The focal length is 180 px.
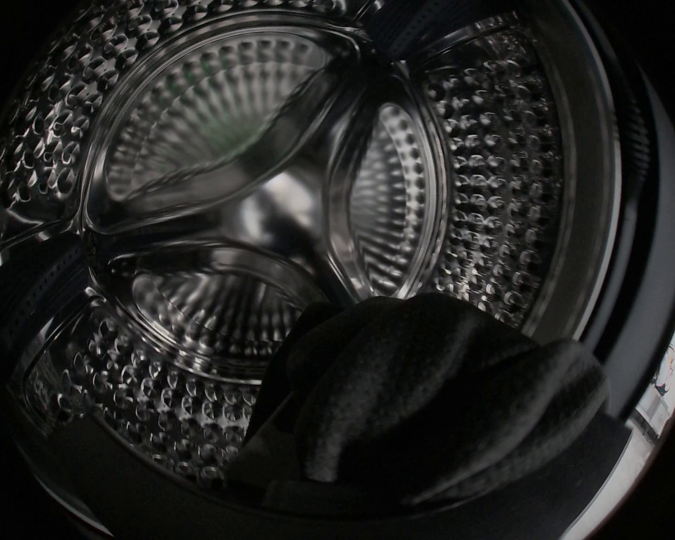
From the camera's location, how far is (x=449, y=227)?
0.844 ft

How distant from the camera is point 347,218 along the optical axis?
0.649 feet

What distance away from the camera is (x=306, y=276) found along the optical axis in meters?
0.199

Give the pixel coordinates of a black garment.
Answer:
(422, 394)

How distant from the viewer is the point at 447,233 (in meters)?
0.265

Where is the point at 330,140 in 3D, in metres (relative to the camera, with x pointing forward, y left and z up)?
(0.157, 0.007, 0.128)

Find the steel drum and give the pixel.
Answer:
(211,141)

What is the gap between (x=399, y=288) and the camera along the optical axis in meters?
0.300

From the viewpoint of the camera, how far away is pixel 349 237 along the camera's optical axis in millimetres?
208

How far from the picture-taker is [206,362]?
194mm

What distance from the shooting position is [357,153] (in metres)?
0.178
